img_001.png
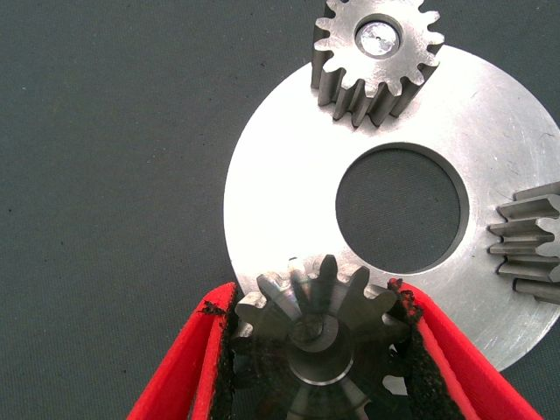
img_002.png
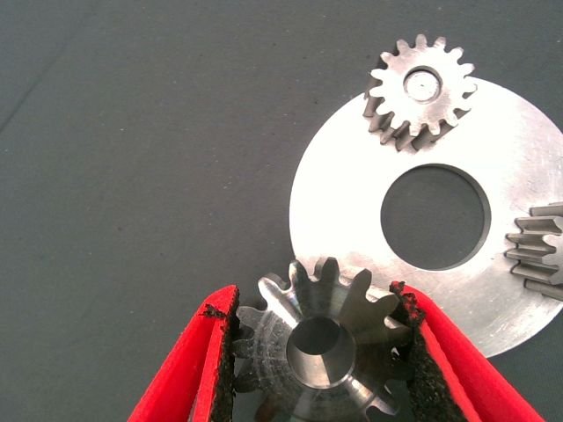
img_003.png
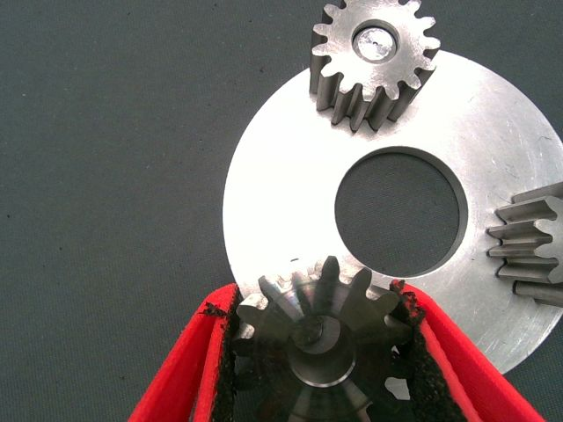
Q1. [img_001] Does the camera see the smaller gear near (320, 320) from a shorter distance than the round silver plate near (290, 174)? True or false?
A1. true

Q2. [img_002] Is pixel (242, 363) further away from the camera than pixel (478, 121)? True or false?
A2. false

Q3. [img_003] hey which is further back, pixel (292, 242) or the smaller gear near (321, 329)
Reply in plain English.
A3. Between the smaller gear near (321, 329) and pixel (292, 242), the one that lies farther from the camera is pixel (292, 242).

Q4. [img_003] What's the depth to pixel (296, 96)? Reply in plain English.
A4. The image puts pixel (296, 96) at a depth of 14.0cm.

